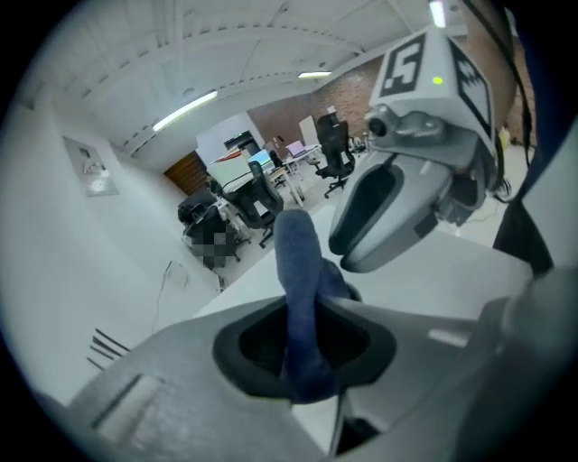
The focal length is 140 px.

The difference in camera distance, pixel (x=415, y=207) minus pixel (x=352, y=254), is -3.1 cm.
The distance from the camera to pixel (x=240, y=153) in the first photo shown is 105.9 cm.
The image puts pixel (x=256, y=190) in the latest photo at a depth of 135.3 cm.
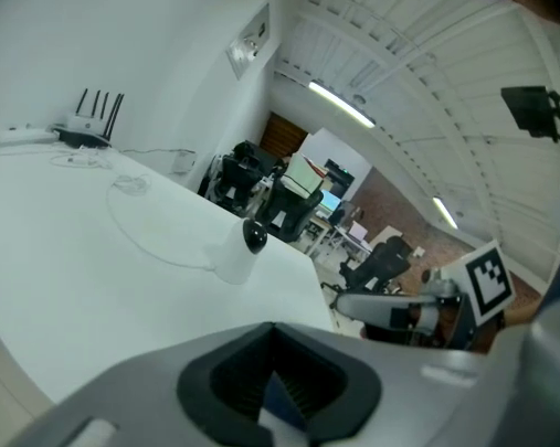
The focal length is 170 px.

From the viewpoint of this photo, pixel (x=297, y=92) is 302.6 cm away.
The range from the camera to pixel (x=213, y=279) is 25.7 cm.
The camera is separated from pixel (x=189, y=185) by 157.9 cm.
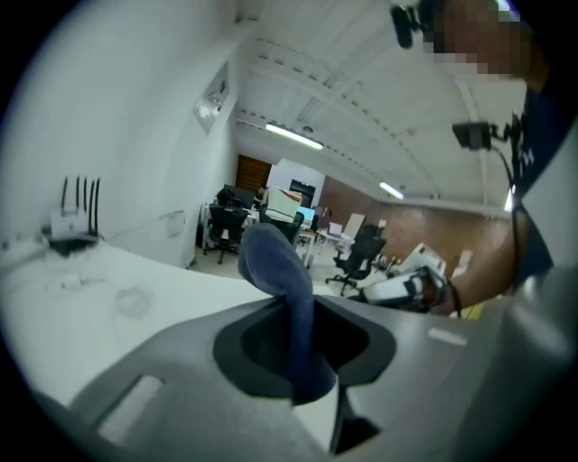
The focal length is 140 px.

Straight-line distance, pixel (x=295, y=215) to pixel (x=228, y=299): 121.8 cm.
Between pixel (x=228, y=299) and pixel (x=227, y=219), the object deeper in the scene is pixel (x=227, y=219).
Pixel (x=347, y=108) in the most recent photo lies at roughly 154.5 cm from the camera.
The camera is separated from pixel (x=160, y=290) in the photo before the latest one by 17.7 cm.
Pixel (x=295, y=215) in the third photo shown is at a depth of 147.8 cm.
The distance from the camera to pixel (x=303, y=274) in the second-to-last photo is 47.6 cm.
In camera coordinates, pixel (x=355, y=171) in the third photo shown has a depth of 368.2 cm.
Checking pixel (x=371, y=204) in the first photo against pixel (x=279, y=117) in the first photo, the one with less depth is pixel (x=371, y=204) in the first photo.
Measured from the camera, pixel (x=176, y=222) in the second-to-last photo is 33.9 cm away.
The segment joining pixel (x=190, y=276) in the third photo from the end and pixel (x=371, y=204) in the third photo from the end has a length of 152.4 cm.
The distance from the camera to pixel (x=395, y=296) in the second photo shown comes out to 13.9 cm.
